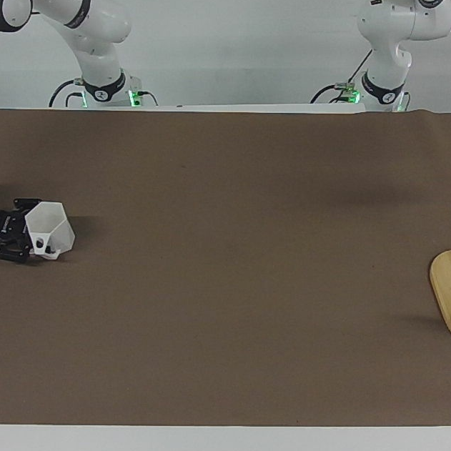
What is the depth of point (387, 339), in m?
0.879
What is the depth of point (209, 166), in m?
1.134
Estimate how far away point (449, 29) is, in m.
1.130
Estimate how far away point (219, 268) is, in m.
0.962
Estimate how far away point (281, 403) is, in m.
0.804
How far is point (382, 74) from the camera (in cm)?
125.1
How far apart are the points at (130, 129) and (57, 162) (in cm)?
20.9
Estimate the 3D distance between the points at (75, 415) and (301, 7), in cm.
151.0
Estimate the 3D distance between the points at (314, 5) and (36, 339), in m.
1.448
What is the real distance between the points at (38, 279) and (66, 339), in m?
0.153
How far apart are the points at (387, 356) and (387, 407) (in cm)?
9.4
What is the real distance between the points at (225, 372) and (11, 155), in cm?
77.6
